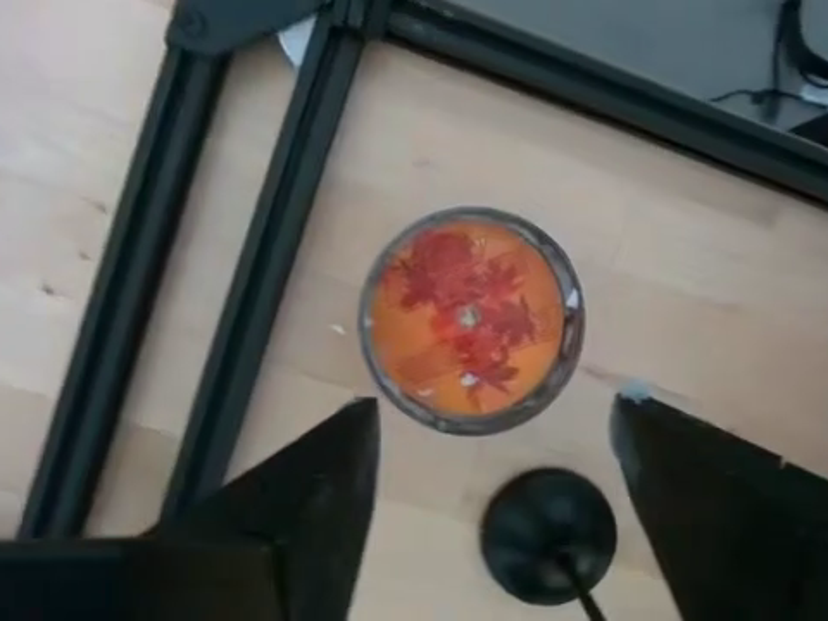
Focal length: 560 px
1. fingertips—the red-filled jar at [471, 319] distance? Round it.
The gap is 4 in.
